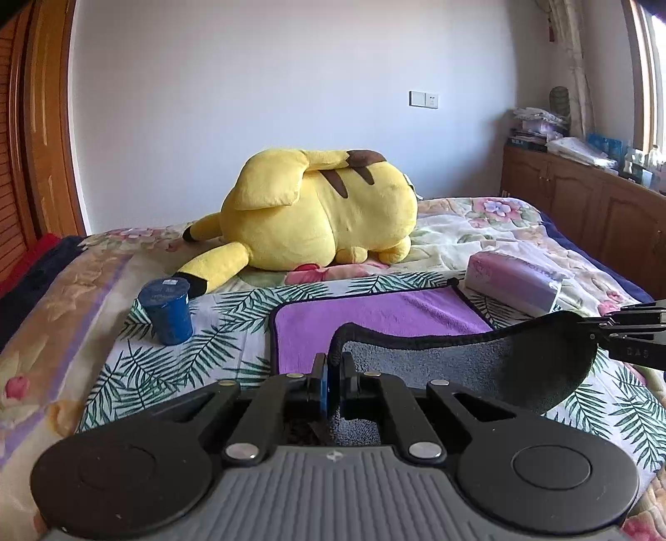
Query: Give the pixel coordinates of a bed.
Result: x=243, y=316
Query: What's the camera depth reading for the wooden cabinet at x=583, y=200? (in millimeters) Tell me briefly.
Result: In this image, the depth of the wooden cabinet at x=583, y=200 is roughly 1013 mm.
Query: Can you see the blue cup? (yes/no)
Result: yes
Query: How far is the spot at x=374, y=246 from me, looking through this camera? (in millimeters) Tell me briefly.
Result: The spot at x=374, y=246 sits 565 mm from the camera.
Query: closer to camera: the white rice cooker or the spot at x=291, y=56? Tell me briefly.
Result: I can't tell, because I don't see any white rice cooker.
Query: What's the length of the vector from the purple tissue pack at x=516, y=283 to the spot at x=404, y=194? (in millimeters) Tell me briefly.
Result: Straight-line distance, the purple tissue pack at x=516, y=283 to the spot at x=404, y=194: 259 mm.
